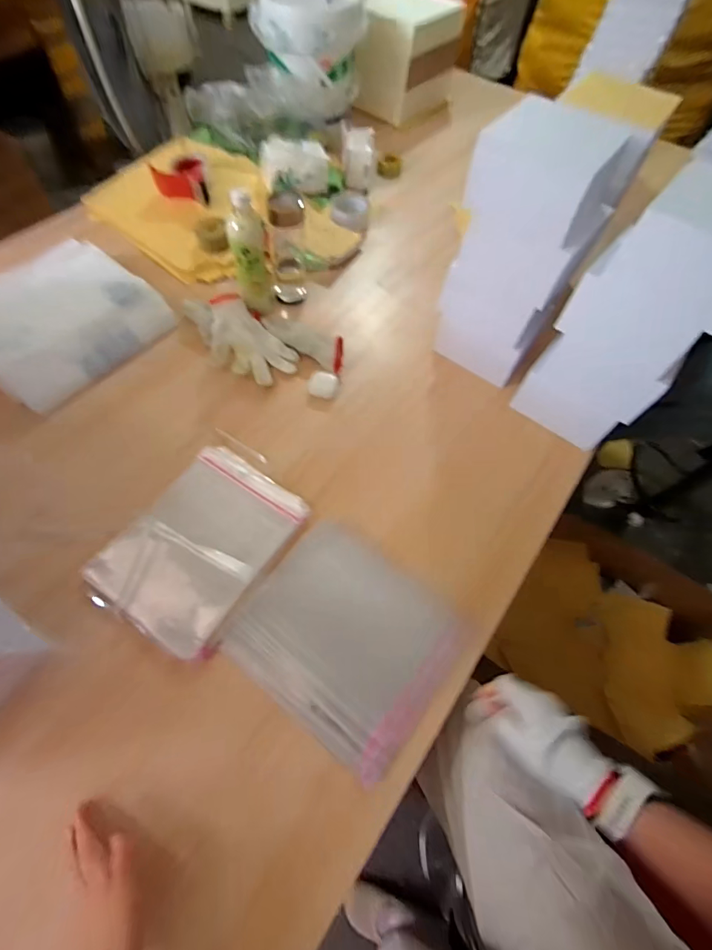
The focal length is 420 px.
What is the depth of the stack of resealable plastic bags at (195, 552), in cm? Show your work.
Endpoints: (254, 466), (133, 625)
Real size ≈ 27.8 cm
Size in pixels = √((254 - 133)² + (625 - 466)²) = 200 px
Distance from the camera = focal length · real size / size in pixels = 420 · 27.8 / 200 = 58.4 cm
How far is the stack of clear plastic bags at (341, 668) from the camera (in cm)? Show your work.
Endpoints: (266, 576), (425, 710)
Real size ≈ 27.1 cm
Size in pixels = √((425 - 266)² + (710 - 576)²) = 208 px
Distance from the camera = focal length · real size / size in pixels = 420 · 27.1 / 208 = 54.7 cm
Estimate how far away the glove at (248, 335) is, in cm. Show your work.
Endpoints: (186, 301), (271, 385)
Real size ≈ 22.0 cm
Size in pixels = √((271 - 186)² + (385 - 301)²) = 120 px
Distance from the camera = focal length · real size / size in pixels = 420 · 22.0 / 120 = 77.0 cm
